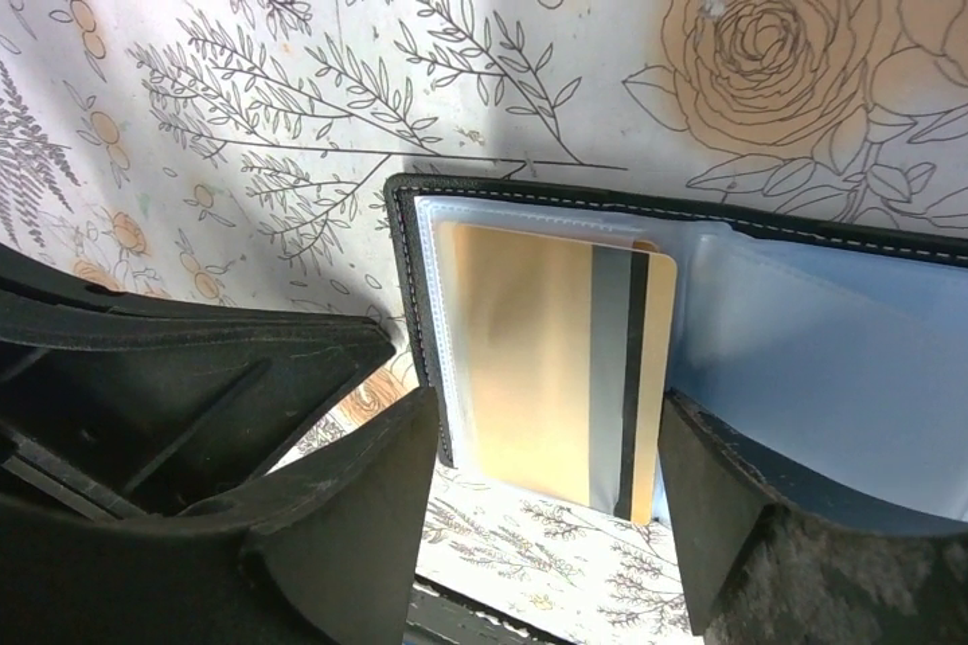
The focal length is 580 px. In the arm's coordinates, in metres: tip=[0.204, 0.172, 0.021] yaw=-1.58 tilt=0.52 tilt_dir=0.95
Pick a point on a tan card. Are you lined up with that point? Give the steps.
Tan card: at (553, 364)
Spot straight below the gripper: (551, 394)
Offset right in the picture ≈ 0.000 m
Offset up in the picture ≈ 0.010 m
Picture right, in the arm's axes = (cos(yaw), sin(yaw)) = (cos(-1.58), sin(-1.58)) = (-0.009, -1.000)
Picture up, in the arm's axes = (-sin(yaw), cos(yaw)) = (1.000, -0.009)
Move = offset right × picture right + offset up × picture up = 0.000 × (-0.009, -1.000) + 0.010 × (1.000, -0.009) = (0.010, 0.000) m
New position = tip + move = (0.204, 0.172) + (0.010, 0.000) = (0.214, 0.172) m
Length of the move = √(0.010² + 0.000²) = 0.010 m
Lined up (within 0.02 m)? 0.010 < 0.02, so yes
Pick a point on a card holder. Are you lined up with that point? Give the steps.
Card holder: at (781, 226)
Spot straight below the gripper: (551, 394)
Offset right in the picture ≈ 0.046 m
Offset up in the picture ≈ 0.050 m
Picture right, in the arm's axes = (cos(yaw), sin(yaw)) = (cos(-1.58), sin(-1.58)) = (-0.009, -1.000)
Picture up, in the arm's axes = (-sin(yaw), cos(yaw)) = (1.000, -0.009)
Move = offset right × picture right + offset up × picture up = 0.046 × (-0.009, -1.000) + 0.050 × (1.000, -0.009) = (0.050, -0.046) m
New position = tip + move = (0.204, 0.172) + (0.050, -0.046) = (0.254, 0.126) m
Length of the move = √(0.050² + (-0.046)²) = 0.068 m
Lined up (within 0.02 m)? 0.068 ≥ 0.02, so no
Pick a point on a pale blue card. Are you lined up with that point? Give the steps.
Pale blue card: at (862, 390)
Spot straight below the gripper: (551, 394)
Offset right in the picture ≈ 0.069 m
Offset up in the picture ≈ 0.020 m
Picture right, in the arm's axes = (cos(yaw), sin(yaw)) = (cos(-1.58), sin(-1.58)) = (-0.009, -1.000)
Picture up, in the arm's axes = (-sin(yaw), cos(yaw)) = (1.000, -0.009)
Move = offset right × picture right + offset up × picture up = 0.069 × (-0.009, -1.000) + 0.020 × (1.000, -0.009) = (0.019, -0.069) m
New position = tip + move = (0.204, 0.172) + (0.019, -0.069) = (0.223, 0.103) m
Length of the move = √(0.019² + (-0.069)²) = 0.072 m
Lined up (within 0.02 m)? 0.072 ≥ 0.02, so no
